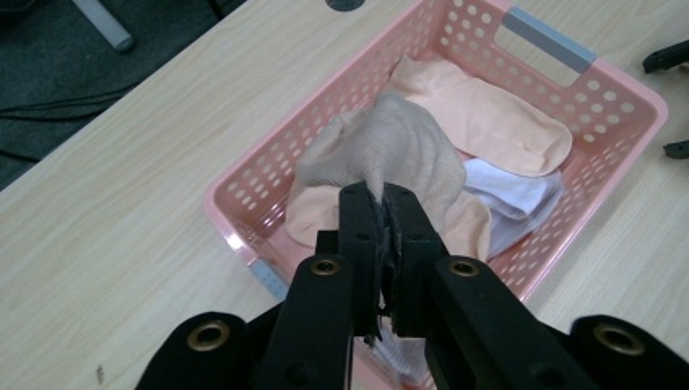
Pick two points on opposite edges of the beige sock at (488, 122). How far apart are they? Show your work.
Physical span ≈ 17.7 cm
Endpoints: (394, 74), (561, 160)
Span in pixels = √((561 − 394)² + (160 − 74)²) = 188 px
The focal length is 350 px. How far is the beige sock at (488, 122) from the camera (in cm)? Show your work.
Distance from the camera = focal length × physical span / span in pixels = 350 × 17.7 / 188 = 33.0 cm
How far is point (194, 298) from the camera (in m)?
0.316
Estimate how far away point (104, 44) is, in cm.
123.4
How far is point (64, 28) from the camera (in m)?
1.264
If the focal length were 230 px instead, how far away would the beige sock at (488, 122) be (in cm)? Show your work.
Distance from the camera = focal length × physical span / span in pixels = 230 × 17.7 / 188 = 21.7 cm
